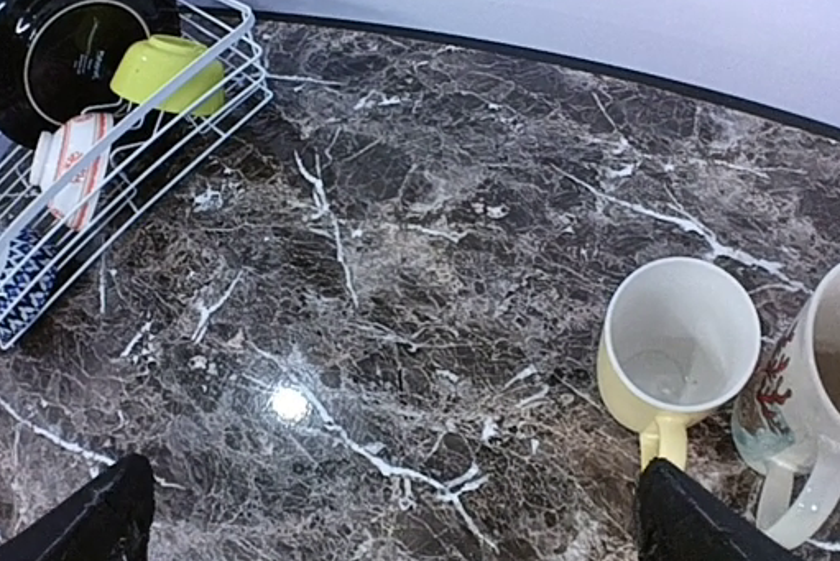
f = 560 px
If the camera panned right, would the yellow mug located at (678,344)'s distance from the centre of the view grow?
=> No
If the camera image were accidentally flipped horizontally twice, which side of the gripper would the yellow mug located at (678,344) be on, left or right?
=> Right
